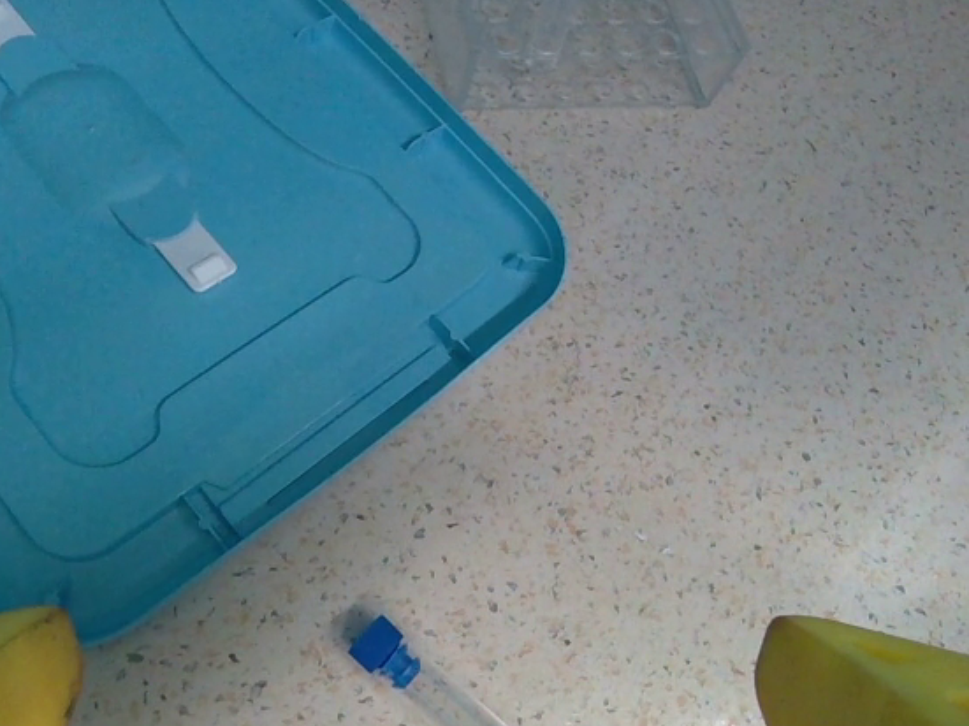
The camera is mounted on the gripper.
Turned a quarter turn counterclockwise, would the lid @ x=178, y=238 sit above the blue cap @ x=380, y=651 in the picture?
No.

In a mirror-image copy of this photo, is the blue cap @ x=380, y=651 to the right or left of the lid?
Left.

